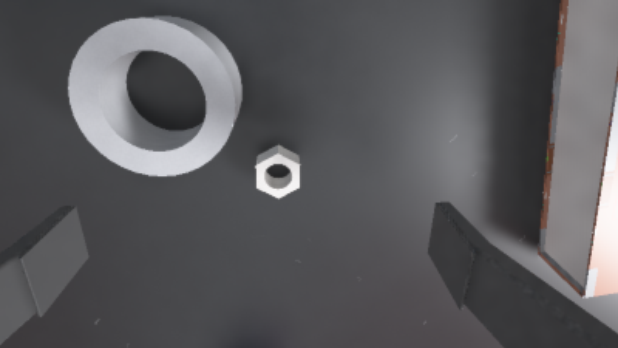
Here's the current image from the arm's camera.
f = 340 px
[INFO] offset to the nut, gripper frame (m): 0.005 right, 0.002 up, 0.026 forward
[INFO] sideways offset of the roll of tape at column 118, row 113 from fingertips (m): 0.047 left
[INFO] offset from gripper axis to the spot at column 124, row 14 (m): 0.045 left, 0.063 up
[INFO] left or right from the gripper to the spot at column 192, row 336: left
